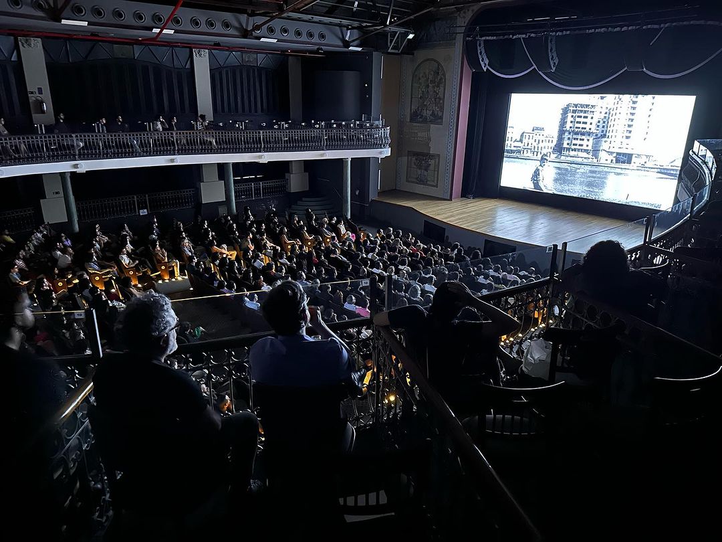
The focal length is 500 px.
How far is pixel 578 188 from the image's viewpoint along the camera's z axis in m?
15.8

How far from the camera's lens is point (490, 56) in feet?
51.7

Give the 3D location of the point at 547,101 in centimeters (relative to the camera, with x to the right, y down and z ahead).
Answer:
(609, -553, 1620)

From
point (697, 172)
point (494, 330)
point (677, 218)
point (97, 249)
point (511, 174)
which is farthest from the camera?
point (511, 174)

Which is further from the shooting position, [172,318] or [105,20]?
[105,20]

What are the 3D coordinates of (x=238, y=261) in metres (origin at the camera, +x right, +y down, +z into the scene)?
(-2.84, -0.21, 11.50)

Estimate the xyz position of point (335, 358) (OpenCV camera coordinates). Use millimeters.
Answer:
(-121, 420, 2393)

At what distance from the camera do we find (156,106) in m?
15.9

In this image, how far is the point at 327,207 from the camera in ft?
63.3

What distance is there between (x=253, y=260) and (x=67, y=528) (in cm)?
874

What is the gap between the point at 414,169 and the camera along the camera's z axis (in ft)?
63.6

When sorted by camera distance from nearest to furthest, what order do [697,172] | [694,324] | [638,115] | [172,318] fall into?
[172,318] < [694,324] < [697,172] < [638,115]

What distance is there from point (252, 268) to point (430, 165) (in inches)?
414

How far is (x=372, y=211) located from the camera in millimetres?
18641

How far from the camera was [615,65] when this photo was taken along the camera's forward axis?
13.4 m

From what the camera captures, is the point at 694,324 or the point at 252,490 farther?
the point at 694,324

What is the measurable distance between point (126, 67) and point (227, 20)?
3572mm

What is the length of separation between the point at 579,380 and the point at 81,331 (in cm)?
392

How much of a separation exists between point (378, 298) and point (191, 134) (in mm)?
12623

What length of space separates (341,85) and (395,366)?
1586 cm

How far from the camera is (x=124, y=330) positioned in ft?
6.98

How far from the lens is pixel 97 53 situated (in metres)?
14.5
